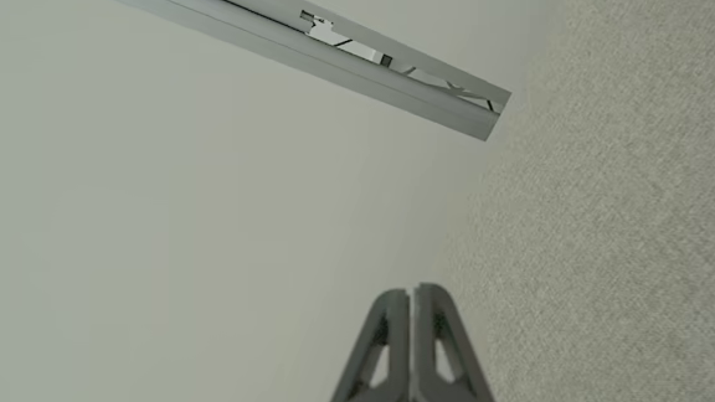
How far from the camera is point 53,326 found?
805mm

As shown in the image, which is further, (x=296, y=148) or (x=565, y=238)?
(x=296, y=148)

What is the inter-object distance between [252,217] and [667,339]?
24.70 inches

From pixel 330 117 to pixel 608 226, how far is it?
0.522 m

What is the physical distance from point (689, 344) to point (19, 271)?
79.0 cm

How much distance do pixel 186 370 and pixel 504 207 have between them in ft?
2.144

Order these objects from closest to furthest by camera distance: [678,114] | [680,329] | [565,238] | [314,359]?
[680,329] < [678,114] < [565,238] < [314,359]

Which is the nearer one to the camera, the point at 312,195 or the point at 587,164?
the point at 587,164

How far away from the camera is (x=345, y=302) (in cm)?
81.5

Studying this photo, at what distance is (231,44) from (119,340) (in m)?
0.417

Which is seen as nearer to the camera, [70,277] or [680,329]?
[680,329]

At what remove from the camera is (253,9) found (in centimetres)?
67.4

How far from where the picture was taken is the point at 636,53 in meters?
0.251

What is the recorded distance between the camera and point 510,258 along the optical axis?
287mm

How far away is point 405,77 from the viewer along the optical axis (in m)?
0.709

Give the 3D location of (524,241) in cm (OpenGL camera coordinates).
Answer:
(7.8, -1.9, -28.2)

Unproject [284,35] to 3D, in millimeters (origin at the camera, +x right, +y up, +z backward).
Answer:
(-77, 177, -683)

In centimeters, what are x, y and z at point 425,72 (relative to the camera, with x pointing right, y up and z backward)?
(7.7, 14.6, -70.9)

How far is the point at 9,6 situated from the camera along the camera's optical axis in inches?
25.83

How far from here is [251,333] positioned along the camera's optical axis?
0.827m

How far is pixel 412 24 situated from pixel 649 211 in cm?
51.9

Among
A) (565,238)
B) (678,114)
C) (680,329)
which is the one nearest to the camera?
(680,329)

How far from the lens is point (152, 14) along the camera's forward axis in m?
0.668
